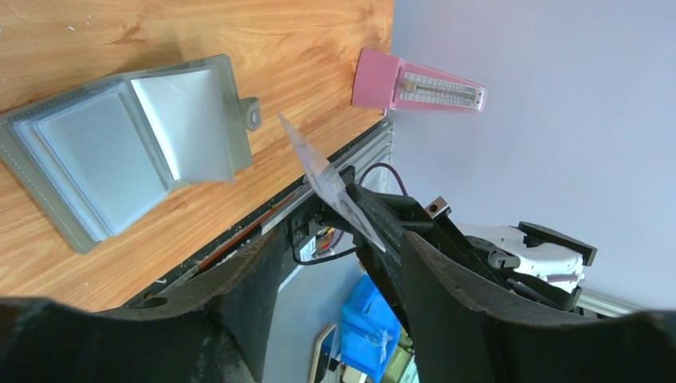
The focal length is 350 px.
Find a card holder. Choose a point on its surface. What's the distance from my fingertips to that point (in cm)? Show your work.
Where the fingertips would meet: pixel (340, 235), depth ~ 14.9 cm
Card holder: pixel (139, 135), depth ~ 25.1 cm
Ahead = object depth - fingertip depth = 25.1 - 14.9 = 10.2 cm
Right of the fingertips ~ -14.9 cm
Down from the fingertips ~ -6.1 cm
Distance = sqrt(ahead**2 + right**2 + down**2) = sqrt(10.2**2 + (-14.9)**2 + (-6.1)**2) = 19.1 cm
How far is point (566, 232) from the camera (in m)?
0.714
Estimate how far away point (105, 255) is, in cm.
26.5
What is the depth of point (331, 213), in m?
0.559
